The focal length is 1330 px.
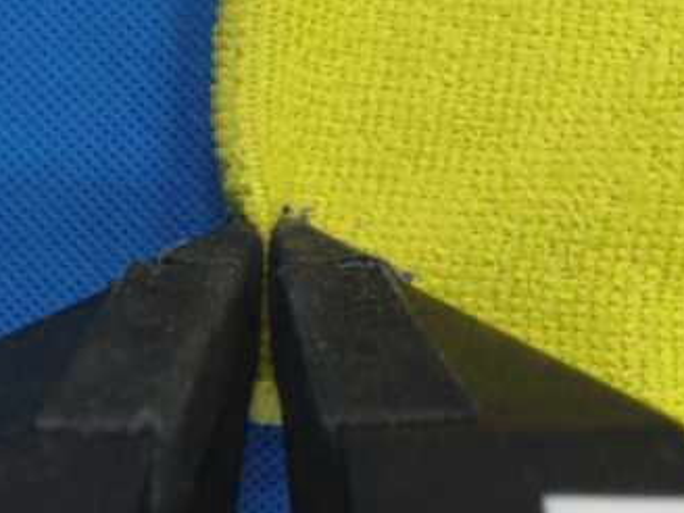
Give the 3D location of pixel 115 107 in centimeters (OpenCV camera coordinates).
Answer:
(-2.7, -1.8, 15.8)

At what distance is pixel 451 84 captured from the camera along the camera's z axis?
15.4 cm

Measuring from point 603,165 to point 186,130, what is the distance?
0.049m

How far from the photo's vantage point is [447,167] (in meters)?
0.153

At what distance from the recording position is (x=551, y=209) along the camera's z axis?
5.95 inches

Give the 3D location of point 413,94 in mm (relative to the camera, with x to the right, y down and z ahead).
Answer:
(8, -19, 154)

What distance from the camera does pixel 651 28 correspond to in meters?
0.153

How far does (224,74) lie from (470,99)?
29mm

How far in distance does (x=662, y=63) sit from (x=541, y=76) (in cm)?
1.4

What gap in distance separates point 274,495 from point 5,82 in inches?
2.34

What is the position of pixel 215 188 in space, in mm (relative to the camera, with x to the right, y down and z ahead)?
(-15, -8, 157)

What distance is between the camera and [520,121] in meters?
0.153

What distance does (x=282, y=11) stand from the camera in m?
0.154

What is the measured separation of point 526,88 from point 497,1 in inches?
0.43

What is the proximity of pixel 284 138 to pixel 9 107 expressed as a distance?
0.113ft

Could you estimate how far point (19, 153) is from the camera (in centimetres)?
15.8

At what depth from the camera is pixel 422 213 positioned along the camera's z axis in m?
0.152

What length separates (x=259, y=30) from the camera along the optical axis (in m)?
0.154
